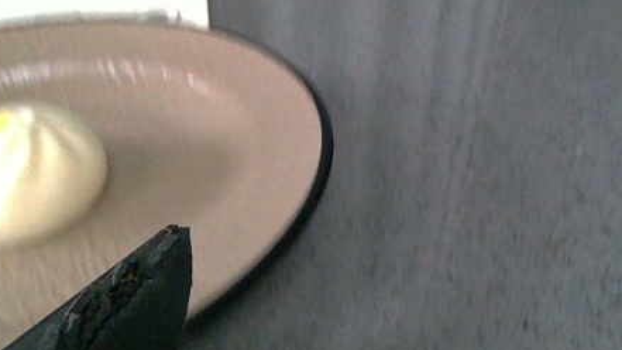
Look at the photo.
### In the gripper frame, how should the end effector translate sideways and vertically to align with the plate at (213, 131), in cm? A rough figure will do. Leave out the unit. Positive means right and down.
[-8, 6]

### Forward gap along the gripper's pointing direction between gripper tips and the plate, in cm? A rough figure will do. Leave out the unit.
14

